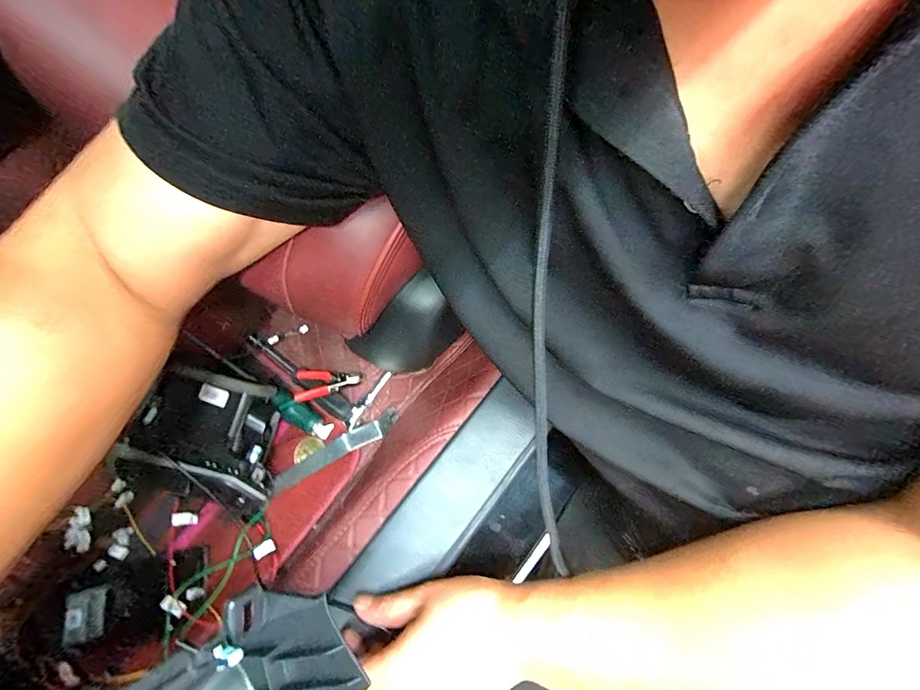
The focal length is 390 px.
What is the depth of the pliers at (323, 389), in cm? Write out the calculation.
Edge pixels: (295, 377), (361, 377)
True span across the view ≈ 7.8 cm
Apparent span = 361 − 295 = 66 px
Distance = focal length × true span / apparent span = 390 × 7.8 / 66 = 46.1 cm
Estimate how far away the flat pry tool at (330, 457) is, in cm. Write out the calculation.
Edge pixels: (271, 486), (382, 424)
True span across the view ≈ 14.7 cm
Apparent span = √((382 − 271)² + (486 − 424)²) = 127 px
Distance = focal length × true span / apparent span = 390 × 14.7 / 127 = 45.1 cm
